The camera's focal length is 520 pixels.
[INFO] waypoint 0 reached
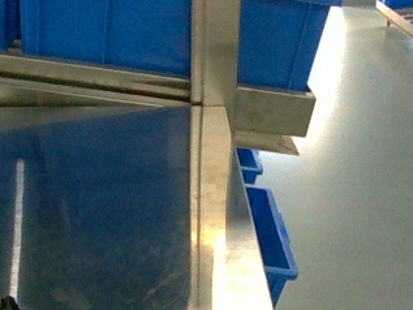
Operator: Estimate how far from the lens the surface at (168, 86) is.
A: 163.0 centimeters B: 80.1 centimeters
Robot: B
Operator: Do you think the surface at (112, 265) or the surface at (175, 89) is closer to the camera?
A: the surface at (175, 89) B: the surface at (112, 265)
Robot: B
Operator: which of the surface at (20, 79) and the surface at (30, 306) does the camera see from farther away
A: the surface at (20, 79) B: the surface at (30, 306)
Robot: A
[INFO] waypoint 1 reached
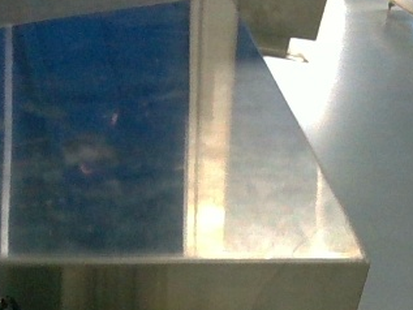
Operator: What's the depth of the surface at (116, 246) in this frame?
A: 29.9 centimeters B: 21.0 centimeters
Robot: B
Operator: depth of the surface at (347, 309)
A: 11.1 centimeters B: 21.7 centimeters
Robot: B
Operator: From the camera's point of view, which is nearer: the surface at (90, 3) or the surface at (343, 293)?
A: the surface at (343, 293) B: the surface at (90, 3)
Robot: A
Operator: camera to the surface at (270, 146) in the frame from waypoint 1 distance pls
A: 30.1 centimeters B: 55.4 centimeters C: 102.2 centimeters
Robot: A
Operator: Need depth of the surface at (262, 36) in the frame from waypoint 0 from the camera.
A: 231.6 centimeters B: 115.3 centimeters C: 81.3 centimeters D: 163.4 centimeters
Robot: C
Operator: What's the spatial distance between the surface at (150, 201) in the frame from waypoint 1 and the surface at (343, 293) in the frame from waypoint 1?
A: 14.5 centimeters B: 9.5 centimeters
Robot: B
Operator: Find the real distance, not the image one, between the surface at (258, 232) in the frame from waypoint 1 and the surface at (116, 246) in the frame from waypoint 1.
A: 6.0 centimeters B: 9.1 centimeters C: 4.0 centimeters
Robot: A
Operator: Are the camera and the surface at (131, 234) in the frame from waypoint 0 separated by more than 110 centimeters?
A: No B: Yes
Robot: A
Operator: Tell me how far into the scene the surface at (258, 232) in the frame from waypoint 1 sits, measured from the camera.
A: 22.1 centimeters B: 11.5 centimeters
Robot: A
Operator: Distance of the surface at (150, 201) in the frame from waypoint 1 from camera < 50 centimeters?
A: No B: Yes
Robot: B
